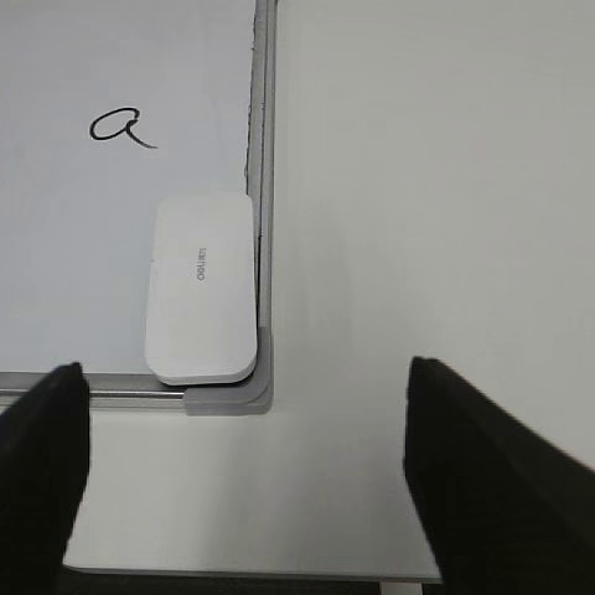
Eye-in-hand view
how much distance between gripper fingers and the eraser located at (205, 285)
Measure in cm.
22.8 centimetres.
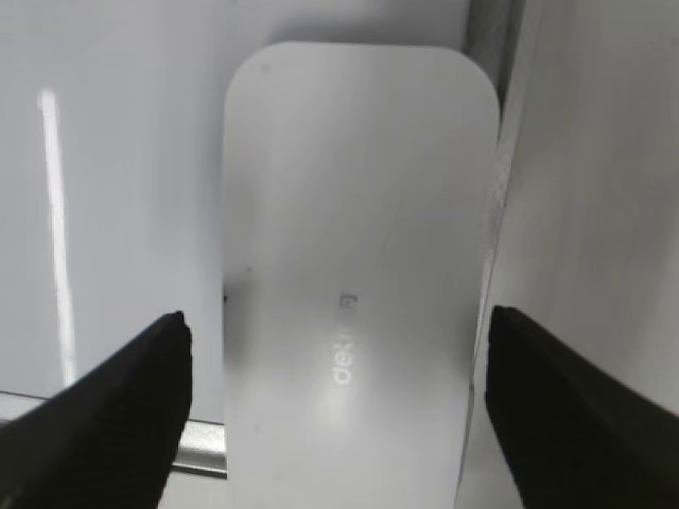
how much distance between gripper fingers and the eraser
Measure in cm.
1.4 centimetres.
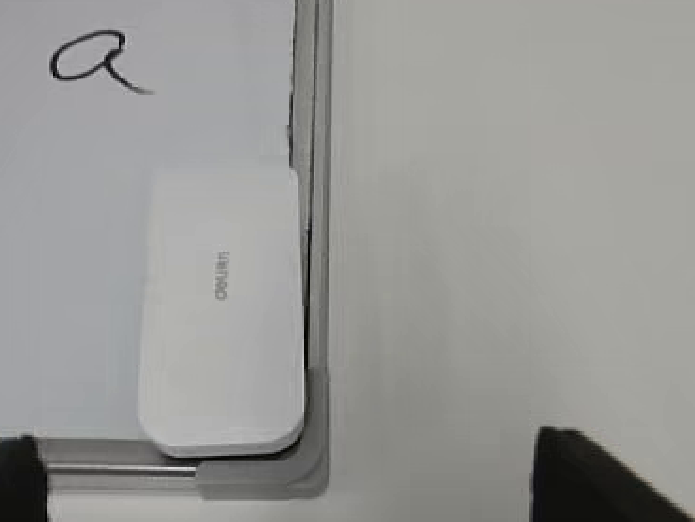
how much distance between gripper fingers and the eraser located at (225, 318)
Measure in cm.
22.8 centimetres.
